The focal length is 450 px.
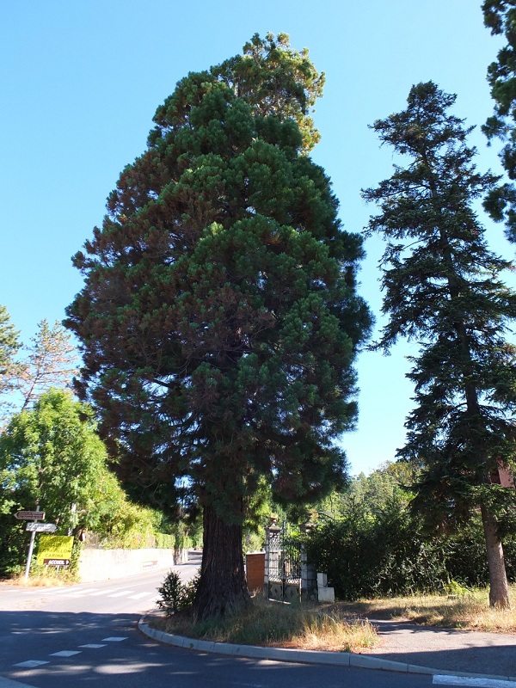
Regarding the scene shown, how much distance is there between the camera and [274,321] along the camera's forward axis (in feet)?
27.9

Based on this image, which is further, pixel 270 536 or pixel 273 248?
pixel 270 536

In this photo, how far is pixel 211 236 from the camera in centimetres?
850

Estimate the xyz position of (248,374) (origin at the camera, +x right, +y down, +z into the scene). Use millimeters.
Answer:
(-152, 513, 7613)

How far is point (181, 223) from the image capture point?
943 cm

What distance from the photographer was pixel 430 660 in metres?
6.04

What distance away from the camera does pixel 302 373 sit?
843 cm

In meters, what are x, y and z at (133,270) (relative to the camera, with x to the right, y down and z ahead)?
(-2.52, -1.49, 9.21)

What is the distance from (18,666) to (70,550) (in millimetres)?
19703

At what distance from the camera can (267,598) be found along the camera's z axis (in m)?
12.9

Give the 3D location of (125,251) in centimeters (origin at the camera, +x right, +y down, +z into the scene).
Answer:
(-302, -210, 1032)

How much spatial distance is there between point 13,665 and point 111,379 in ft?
14.7

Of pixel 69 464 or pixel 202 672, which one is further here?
pixel 69 464

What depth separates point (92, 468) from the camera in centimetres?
2319

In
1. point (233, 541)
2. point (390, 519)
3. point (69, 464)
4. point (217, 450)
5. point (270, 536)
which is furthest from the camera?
point (69, 464)

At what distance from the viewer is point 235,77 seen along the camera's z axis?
13.0m

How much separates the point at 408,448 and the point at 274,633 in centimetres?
477

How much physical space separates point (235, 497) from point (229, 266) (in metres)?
4.37

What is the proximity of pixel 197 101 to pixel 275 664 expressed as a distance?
12.0 meters

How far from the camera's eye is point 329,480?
29.8 ft

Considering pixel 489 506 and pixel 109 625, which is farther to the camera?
pixel 109 625

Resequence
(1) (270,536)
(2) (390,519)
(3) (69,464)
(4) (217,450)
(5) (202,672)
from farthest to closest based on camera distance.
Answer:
(3) (69,464) > (1) (270,536) > (2) (390,519) > (4) (217,450) > (5) (202,672)

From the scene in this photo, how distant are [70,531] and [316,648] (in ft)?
70.3
